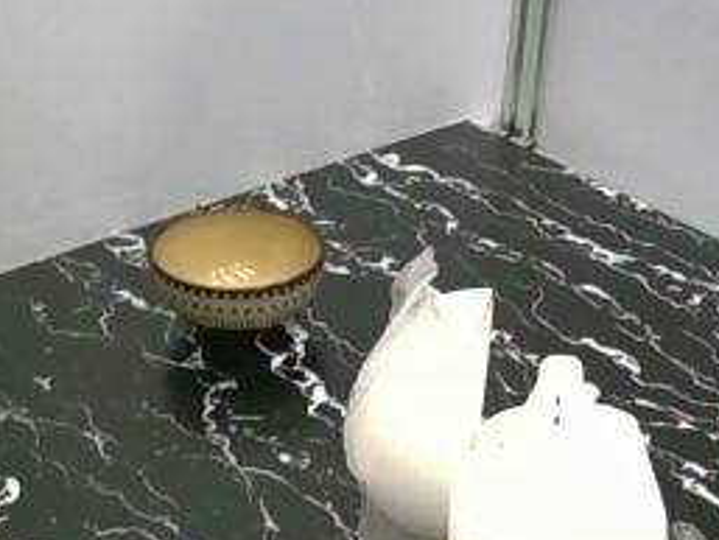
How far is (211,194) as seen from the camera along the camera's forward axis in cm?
91.7

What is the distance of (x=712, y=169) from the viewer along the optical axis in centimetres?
95.8

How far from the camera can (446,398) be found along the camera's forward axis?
0.420 feet

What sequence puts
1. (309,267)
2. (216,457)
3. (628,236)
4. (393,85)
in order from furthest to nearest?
(393,85), (628,236), (309,267), (216,457)

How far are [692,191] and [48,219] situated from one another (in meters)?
0.540

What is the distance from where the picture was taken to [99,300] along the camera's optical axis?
791 mm

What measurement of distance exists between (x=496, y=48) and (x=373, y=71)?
0.514 feet

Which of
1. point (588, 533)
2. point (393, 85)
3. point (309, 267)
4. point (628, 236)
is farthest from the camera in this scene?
point (393, 85)

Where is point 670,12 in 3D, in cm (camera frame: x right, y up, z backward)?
(26.9, 22.4, -94.4)

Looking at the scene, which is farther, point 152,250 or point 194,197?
point 194,197

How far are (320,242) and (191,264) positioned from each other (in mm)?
83

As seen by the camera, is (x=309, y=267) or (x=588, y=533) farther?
(x=309, y=267)

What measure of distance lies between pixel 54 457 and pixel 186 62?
33.0 cm

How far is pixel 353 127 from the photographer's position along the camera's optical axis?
99.1cm

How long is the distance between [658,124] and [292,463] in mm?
526

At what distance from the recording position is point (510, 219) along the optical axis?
2.977ft

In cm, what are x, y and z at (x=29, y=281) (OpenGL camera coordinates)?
(-22.2, -1.1, -81.0)

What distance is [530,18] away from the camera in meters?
1.052

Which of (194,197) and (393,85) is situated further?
(393,85)

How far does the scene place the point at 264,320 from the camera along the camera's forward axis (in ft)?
2.340

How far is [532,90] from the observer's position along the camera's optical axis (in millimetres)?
1089

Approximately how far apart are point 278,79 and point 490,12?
245 mm

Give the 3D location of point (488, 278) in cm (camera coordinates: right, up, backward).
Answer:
(9.8, -0.6, -82.6)
